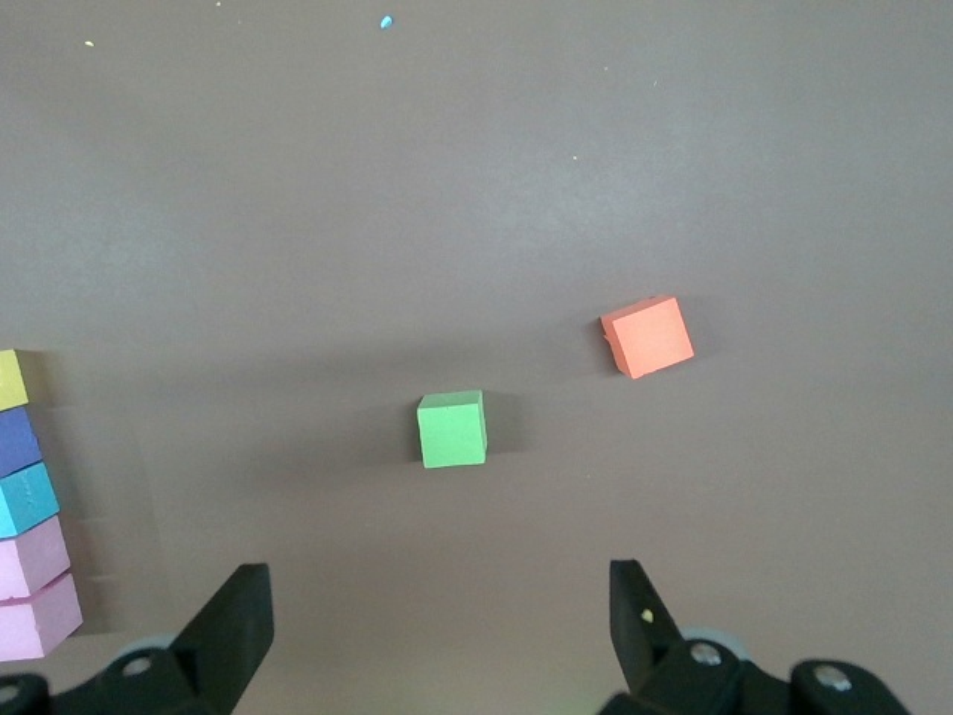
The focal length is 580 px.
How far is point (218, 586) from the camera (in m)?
0.65
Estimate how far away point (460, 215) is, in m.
0.57
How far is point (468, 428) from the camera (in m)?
0.55
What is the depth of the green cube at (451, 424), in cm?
57.2
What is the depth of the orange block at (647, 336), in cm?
53.9
